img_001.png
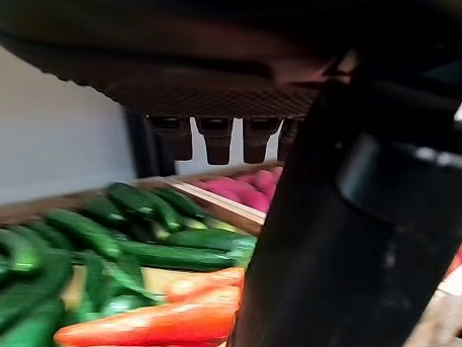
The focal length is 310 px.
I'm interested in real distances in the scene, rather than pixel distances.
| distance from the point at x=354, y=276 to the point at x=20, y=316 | 322 millimeters |
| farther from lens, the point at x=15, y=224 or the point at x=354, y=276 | the point at x=15, y=224 |
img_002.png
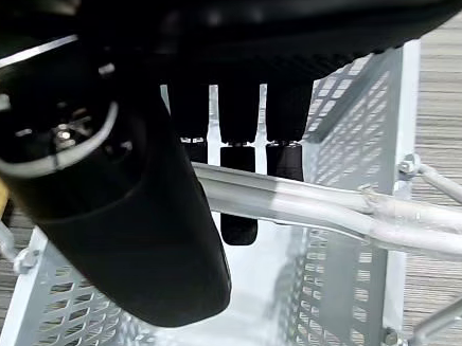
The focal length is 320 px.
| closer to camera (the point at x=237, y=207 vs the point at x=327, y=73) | the point at x=327, y=73 |
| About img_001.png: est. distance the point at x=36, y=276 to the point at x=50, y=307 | 69 millimeters |
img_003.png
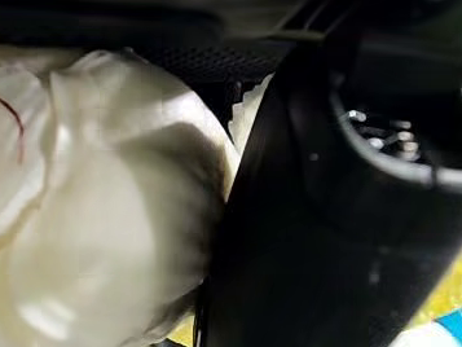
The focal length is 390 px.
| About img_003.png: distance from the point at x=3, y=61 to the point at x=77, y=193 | 32 millimeters |
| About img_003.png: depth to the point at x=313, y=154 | 64 millimeters |
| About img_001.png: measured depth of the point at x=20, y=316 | 274 millimeters |
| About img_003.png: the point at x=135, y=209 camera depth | 78 millimeters |
